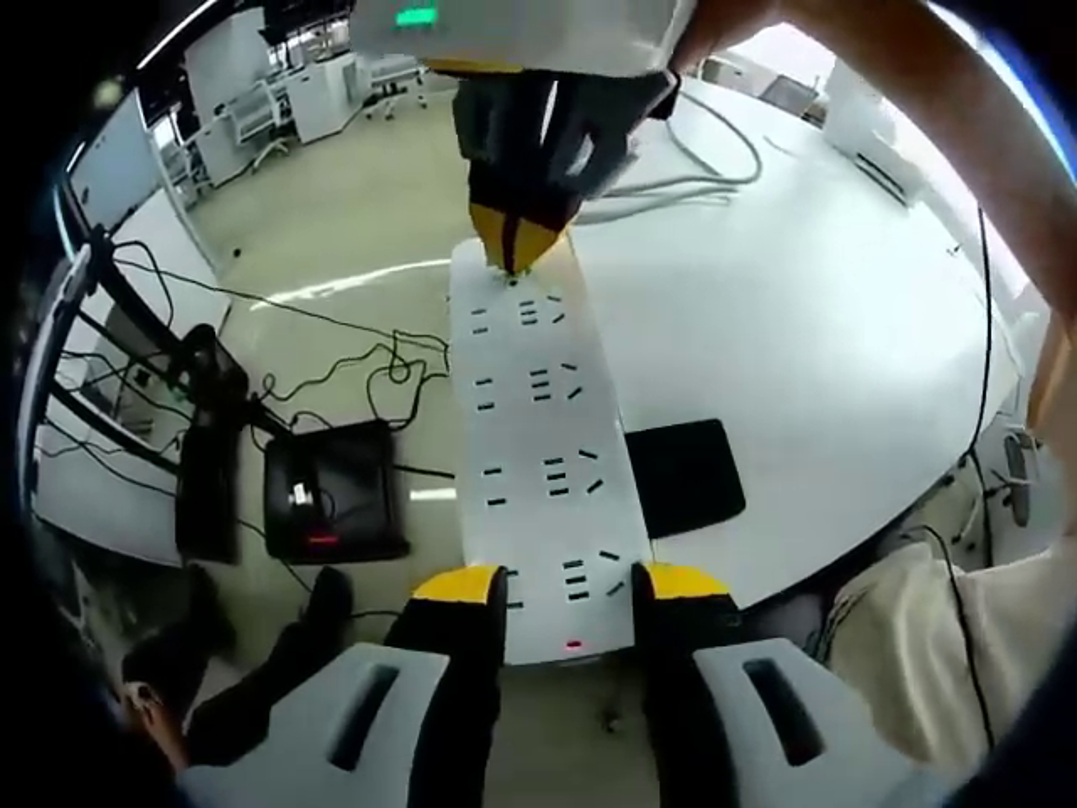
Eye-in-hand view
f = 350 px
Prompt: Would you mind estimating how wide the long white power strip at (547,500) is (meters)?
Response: 0.070 m

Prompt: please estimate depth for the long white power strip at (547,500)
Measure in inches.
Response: 5.3 in

